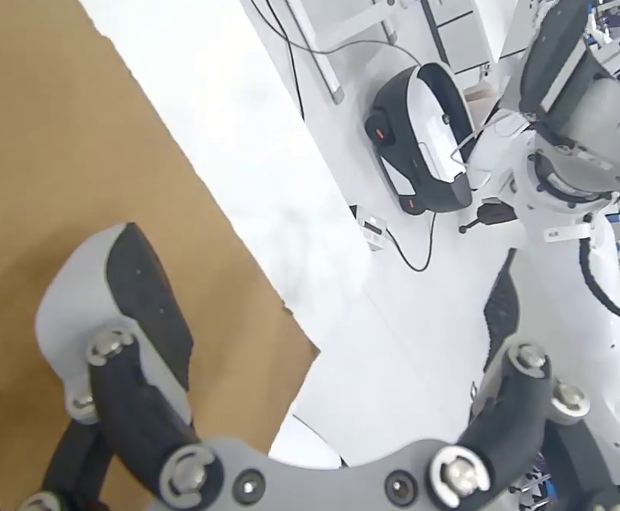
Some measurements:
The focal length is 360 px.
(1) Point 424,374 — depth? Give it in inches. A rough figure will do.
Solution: 81 inches
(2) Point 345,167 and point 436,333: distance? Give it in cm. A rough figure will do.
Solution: 123 centimetres
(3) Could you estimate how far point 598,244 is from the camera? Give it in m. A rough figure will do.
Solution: 0.26 metres
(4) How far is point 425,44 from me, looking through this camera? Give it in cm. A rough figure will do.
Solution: 233 centimetres
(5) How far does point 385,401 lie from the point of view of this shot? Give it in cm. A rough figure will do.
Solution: 177 centimetres
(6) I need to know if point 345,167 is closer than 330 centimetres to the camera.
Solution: yes
